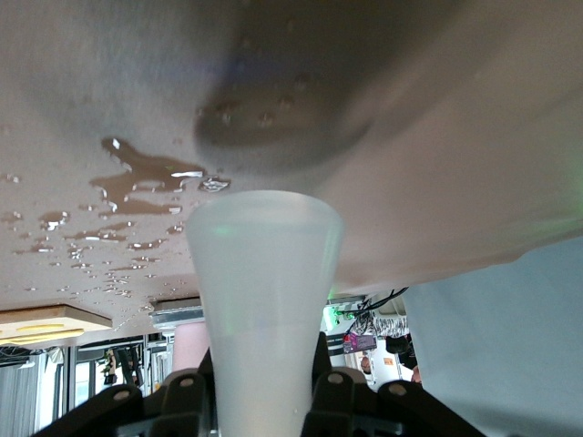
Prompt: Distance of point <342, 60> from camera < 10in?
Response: yep

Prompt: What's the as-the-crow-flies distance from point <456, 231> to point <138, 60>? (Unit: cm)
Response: Close to 37.8cm.

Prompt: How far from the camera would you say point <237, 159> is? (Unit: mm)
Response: Somewhere near 157mm.

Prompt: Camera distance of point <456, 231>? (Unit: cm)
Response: Close to 39.3cm.

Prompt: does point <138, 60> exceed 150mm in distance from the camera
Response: nope

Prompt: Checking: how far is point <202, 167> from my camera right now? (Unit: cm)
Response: Somewhere near 15.9cm.

